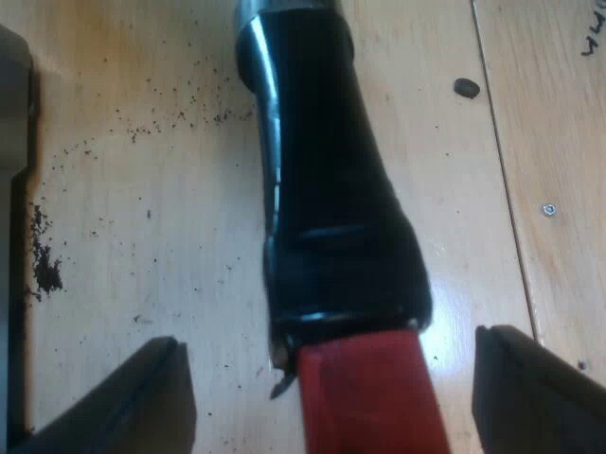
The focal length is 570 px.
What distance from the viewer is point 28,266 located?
292mm

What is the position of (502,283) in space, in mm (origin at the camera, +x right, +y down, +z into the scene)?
(87, 19, 263)

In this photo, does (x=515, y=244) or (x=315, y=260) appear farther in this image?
(x=515, y=244)

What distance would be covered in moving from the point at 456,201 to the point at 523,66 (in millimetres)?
78

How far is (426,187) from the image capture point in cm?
27.8

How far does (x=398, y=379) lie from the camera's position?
9.0 cm

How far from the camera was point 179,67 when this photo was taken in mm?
311

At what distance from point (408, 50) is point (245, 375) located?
0.597 ft

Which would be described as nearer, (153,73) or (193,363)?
(193,363)

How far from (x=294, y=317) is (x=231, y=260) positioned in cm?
19.0

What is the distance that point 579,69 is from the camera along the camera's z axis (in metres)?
0.283

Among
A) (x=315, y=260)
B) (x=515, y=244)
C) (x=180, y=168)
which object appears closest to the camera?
(x=315, y=260)

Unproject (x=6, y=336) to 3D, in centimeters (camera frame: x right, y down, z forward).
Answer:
(-13.5, 4.2, 25.6)

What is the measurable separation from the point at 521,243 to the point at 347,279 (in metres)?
0.193

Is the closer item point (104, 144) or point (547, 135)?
point (547, 135)

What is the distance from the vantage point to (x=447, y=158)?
0.920 feet

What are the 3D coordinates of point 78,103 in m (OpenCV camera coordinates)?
(-0.126, -0.075, 0.313)

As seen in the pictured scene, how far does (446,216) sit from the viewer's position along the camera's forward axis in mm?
274

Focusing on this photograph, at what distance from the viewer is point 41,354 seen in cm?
28.0

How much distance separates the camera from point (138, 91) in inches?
12.23

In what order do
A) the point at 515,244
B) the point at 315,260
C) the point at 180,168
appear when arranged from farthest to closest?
the point at 180,168, the point at 515,244, the point at 315,260

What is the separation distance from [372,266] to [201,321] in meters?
0.193

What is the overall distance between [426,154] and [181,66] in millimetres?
140
